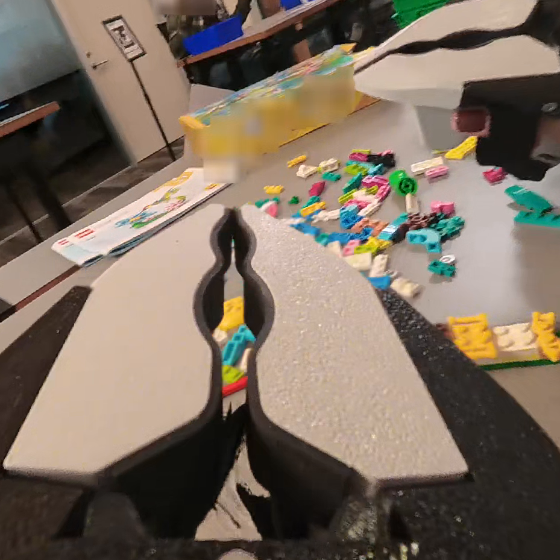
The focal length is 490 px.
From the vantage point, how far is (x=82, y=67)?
3.787 m

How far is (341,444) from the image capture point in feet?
0.231

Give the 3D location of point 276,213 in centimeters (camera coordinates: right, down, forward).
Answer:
(-0.6, -6.5, 44.9)

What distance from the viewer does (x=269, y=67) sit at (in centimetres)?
284.1

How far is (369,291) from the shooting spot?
0.322ft

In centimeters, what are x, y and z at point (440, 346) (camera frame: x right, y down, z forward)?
(2.6, 1.1, 8.7)

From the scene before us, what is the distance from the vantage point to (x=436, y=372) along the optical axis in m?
0.083

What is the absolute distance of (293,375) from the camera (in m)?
0.080

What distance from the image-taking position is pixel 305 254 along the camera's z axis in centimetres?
10.6

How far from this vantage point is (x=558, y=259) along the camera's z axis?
0.899 feet

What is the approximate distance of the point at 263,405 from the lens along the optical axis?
0.074 metres
